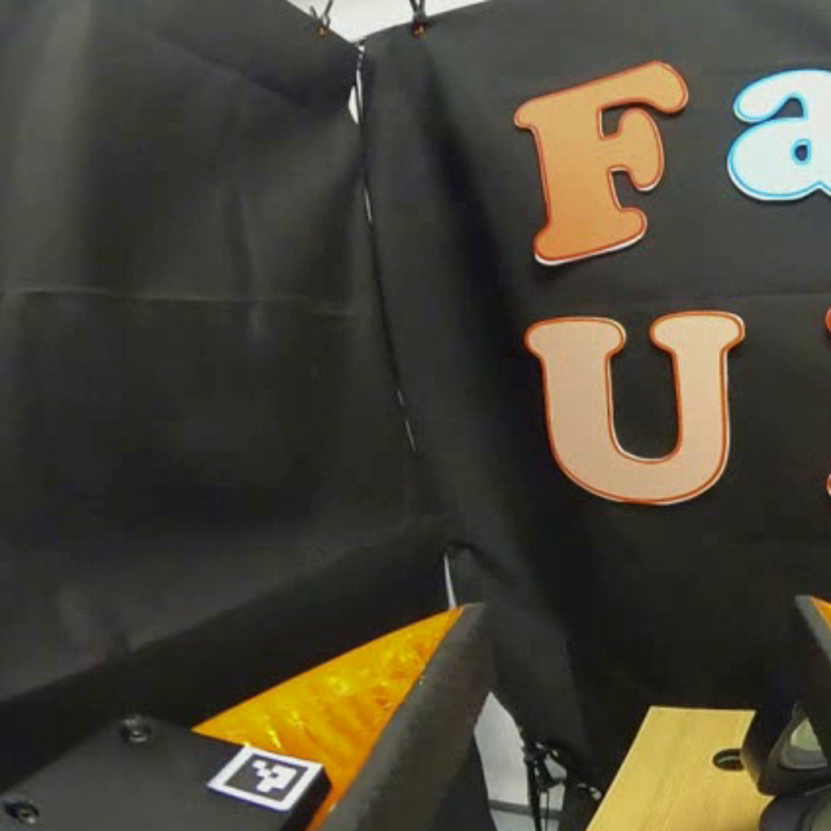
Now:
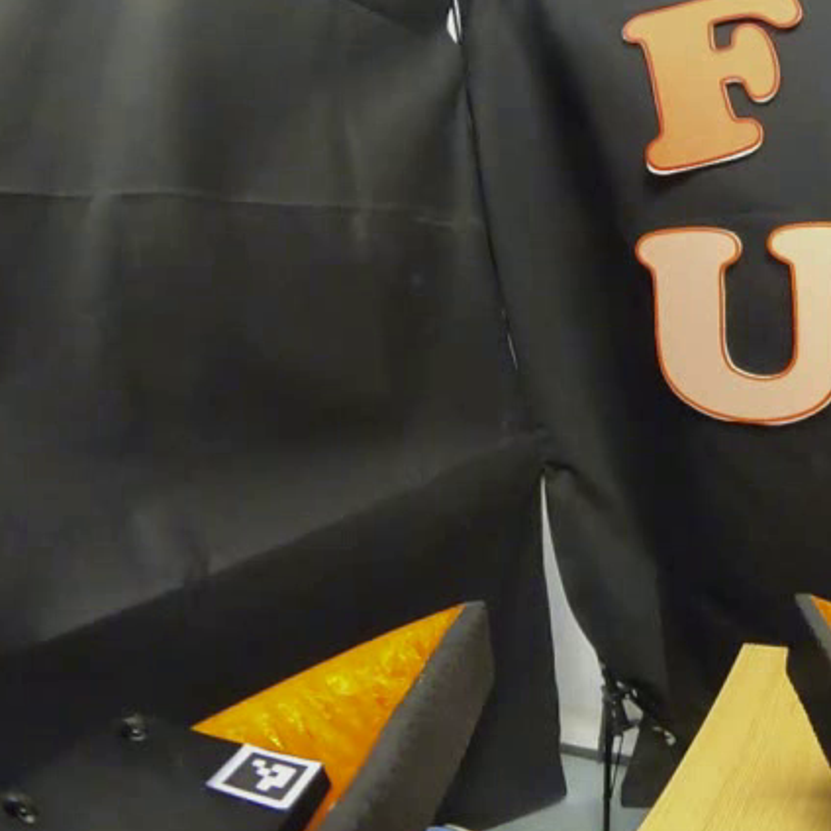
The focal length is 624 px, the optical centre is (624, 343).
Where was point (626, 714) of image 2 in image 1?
[549, 772]
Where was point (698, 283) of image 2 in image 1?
[585, 371]
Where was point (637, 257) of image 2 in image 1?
[527, 347]
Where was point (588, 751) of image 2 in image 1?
[518, 807]
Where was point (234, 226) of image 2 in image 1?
[139, 322]
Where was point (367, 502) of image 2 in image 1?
[274, 585]
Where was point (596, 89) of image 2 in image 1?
[490, 174]
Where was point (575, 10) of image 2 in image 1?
[472, 91]
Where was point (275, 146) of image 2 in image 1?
[177, 239]
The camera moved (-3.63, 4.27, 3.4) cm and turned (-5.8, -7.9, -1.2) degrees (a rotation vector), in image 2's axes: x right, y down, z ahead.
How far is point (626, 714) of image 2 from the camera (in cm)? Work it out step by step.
Same point in image 1: (549, 772)
Lens distortion: too large to triangulate
Estimated depth ≈ 107.2 cm
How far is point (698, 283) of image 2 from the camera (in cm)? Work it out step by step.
Same point in image 1: (585, 371)
Lens distortion: too large to triangulate
Estimated depth ≈ 82.3 cm
